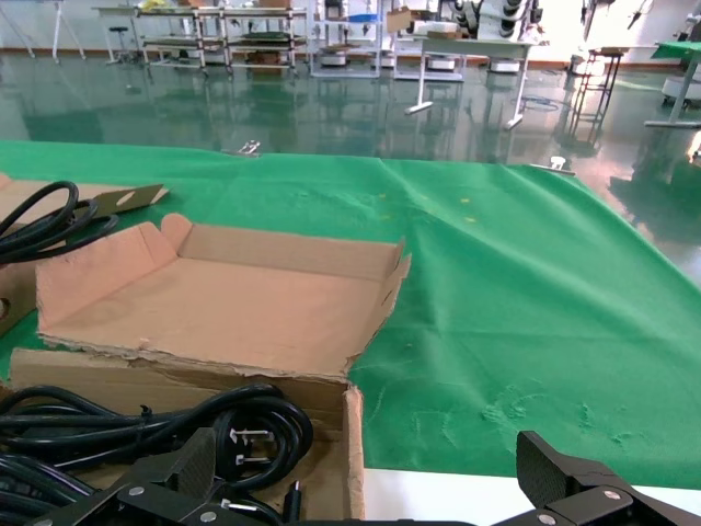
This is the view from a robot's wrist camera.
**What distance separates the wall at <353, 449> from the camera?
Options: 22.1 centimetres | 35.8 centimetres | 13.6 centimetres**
22.1 centimetres

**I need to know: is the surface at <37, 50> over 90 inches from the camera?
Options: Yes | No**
Yes

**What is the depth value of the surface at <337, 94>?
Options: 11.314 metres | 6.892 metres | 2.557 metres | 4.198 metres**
4.198 metres

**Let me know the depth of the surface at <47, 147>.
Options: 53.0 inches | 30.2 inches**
30.2 inches

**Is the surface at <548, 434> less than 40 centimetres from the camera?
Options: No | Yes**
Yes

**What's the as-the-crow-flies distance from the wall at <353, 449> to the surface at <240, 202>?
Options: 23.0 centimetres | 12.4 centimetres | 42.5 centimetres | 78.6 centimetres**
42.5 centimetres

